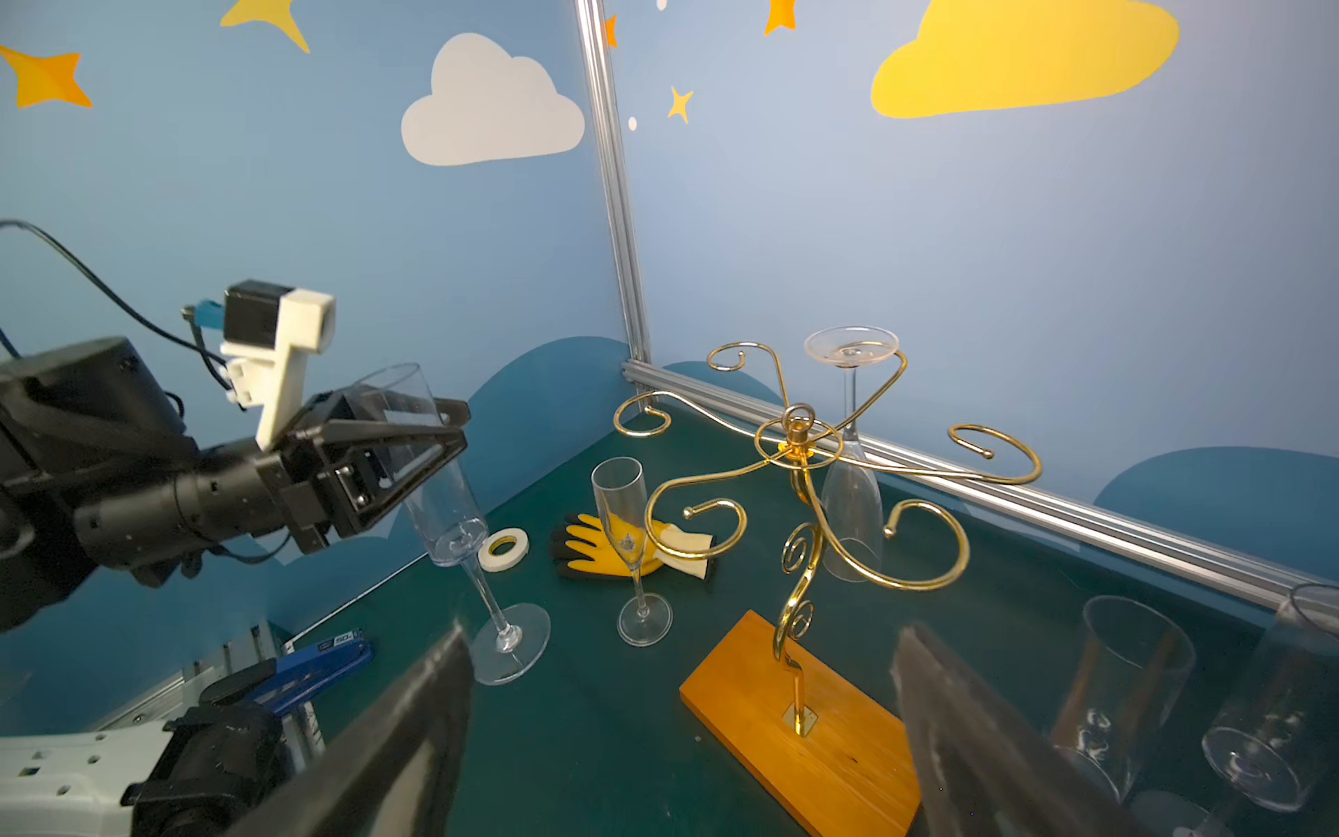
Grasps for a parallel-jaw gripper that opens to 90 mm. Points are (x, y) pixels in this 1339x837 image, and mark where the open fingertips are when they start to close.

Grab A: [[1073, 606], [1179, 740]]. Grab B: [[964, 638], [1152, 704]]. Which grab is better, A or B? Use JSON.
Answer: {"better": "A", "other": "finger_hits_object"}

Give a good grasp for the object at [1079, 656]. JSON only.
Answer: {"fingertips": [[1050, 626], [1206, 714]]}

